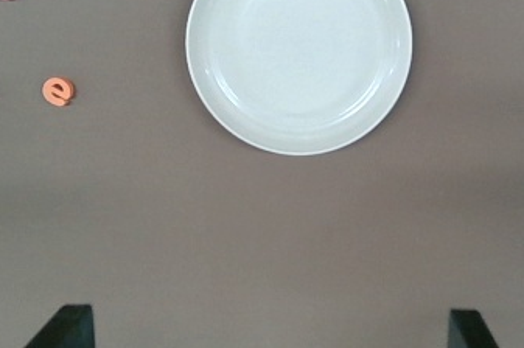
Q1. How big is the gap between the gripper tips and the beige plate at 299,42?
A1. The straight-line distance between the gripper tips and the beige plate at 299,42 is 400 mm.

